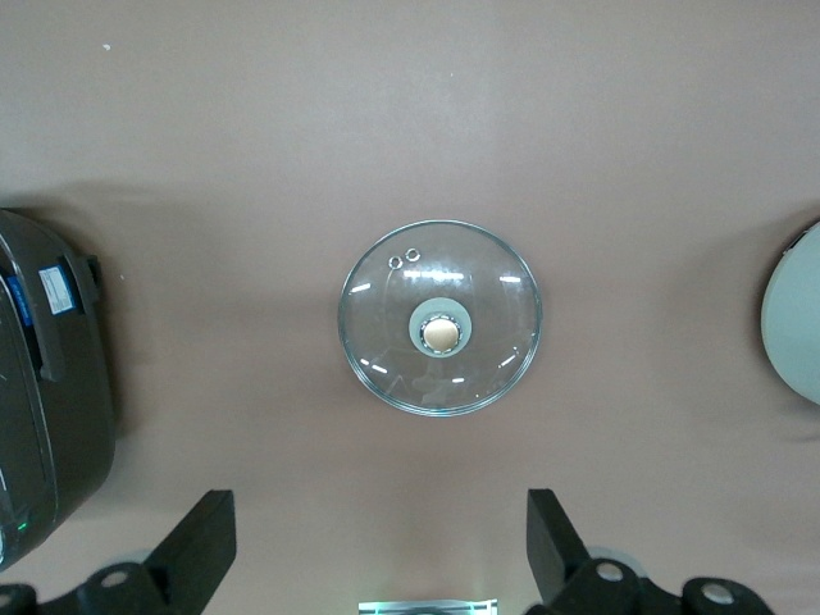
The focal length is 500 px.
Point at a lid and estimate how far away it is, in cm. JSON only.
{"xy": [440, 304], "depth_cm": 55.4}
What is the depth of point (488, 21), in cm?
51.2
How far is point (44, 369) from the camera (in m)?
0.467
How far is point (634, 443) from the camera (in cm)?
62.8
